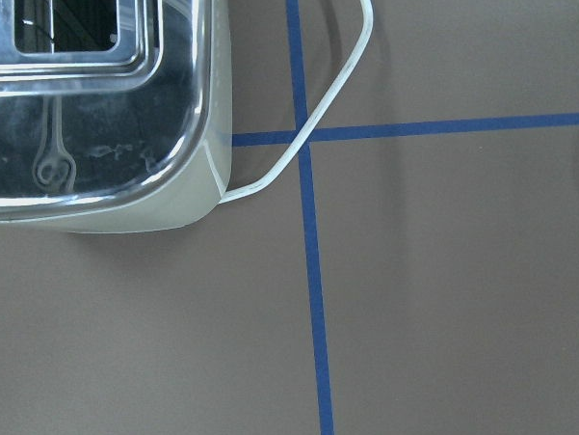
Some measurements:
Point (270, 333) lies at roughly 338 millimeters from the camera.
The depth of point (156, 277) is 334 millimeters.
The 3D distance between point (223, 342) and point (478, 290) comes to 201 millimeters.
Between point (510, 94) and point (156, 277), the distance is 313 millimeters.
